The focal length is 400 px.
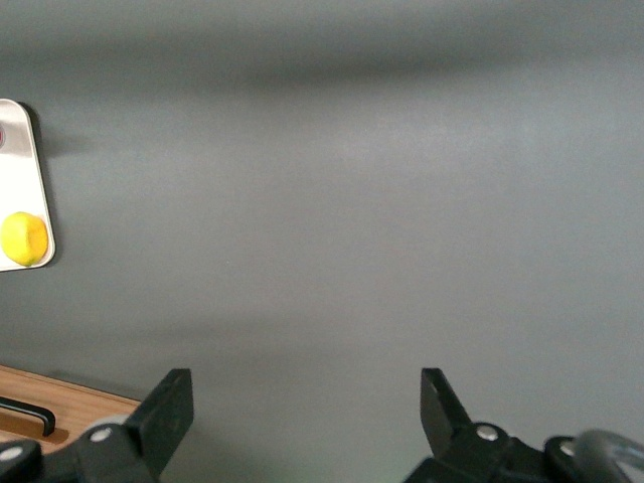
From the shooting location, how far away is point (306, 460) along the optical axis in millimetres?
674

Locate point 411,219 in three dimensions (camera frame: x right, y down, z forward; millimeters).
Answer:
(125, -28, 602)

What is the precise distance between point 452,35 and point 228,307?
0.517 m

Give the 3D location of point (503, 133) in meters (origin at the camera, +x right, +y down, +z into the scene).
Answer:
(0.253, -0.152, 0.578)

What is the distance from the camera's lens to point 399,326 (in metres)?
0.631

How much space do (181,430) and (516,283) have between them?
0.588 metres

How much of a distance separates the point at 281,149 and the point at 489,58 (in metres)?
0.320

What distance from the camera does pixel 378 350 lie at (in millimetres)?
639

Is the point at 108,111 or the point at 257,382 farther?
the point at 257,382

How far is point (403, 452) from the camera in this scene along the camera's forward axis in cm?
67.4

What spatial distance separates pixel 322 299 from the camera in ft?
2.048

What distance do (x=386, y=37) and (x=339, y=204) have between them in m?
0.243

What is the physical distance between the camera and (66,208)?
0.609 m

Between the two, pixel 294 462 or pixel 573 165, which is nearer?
pixel 573 165

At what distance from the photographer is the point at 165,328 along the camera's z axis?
636 mm

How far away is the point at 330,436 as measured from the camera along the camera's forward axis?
0.666 metres

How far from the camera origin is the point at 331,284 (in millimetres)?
620

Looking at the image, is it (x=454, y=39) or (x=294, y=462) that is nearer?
(x=454, y=39)

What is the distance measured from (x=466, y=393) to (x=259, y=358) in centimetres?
35.2

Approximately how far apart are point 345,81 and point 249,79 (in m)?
0.138

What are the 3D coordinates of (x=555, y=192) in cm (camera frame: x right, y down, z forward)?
(33.5, -6.8, 59.2)
